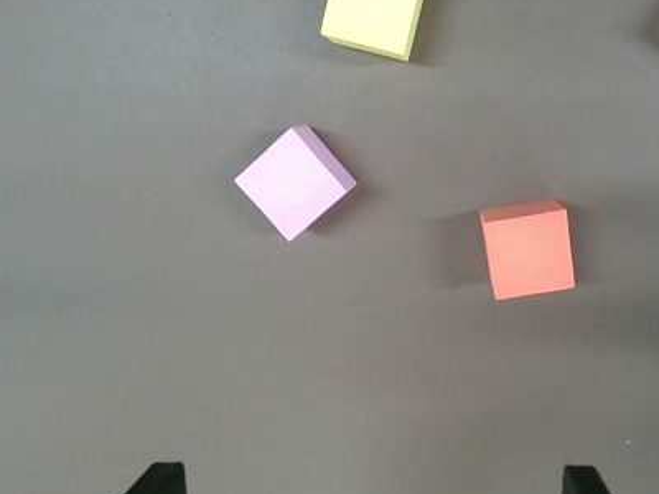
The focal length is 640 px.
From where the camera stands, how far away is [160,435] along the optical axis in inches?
24.17

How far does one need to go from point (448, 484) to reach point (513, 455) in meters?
0.07

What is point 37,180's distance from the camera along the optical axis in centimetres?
58.0

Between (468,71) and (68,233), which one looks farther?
(68,233)

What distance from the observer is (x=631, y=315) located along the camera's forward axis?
0.51 metres

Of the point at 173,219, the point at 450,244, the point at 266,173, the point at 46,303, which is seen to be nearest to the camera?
the point at 266,173

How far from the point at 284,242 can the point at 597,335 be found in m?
0.28

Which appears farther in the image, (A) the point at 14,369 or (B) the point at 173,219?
(A) the point at 14,369

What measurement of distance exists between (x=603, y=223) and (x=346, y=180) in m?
0.21

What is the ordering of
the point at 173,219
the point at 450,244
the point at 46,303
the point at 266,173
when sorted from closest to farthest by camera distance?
the point at 266,173
the point at 450,244
the point at 173,219
the point at 46,303

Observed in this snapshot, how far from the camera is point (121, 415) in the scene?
616 millimetres

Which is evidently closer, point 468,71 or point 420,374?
point 468,71

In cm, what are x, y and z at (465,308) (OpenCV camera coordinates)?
(11.7, 5.3, 53.9)

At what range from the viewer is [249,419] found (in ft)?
1.95

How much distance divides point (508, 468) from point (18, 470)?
1.528ft

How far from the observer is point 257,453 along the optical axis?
60.2 cm

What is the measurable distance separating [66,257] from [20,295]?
59mm

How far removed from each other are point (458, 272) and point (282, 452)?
0.774 ft

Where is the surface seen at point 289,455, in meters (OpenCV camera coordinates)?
(-0.036, 0.193, 0.596)

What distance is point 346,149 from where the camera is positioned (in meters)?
0.53

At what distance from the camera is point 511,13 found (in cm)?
48.3

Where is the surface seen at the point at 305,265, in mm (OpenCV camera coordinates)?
(-19, 16, 555)

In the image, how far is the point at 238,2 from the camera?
519 millimetres
